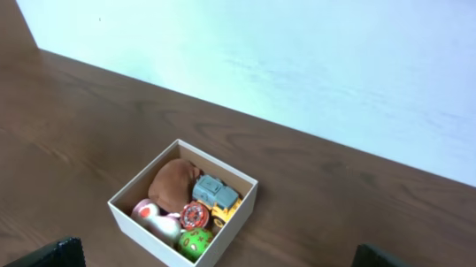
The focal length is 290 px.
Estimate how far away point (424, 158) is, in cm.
64.1
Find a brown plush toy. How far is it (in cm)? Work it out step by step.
Position in the image: (178, 173)
Endpoints: (161, 207), (188, 162)
Apparent span = sqrt((188 - 161)^2 + (207 - 162)^2) = 52 px
Real span: about 9.9 cm
Depth = focal length * real span / apparent span = 290 * 9.9 / 52 = 55.2 cm
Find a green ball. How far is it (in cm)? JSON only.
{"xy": [195, 240], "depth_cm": 47.1}
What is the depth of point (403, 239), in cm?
54.7
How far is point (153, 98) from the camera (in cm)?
82.7
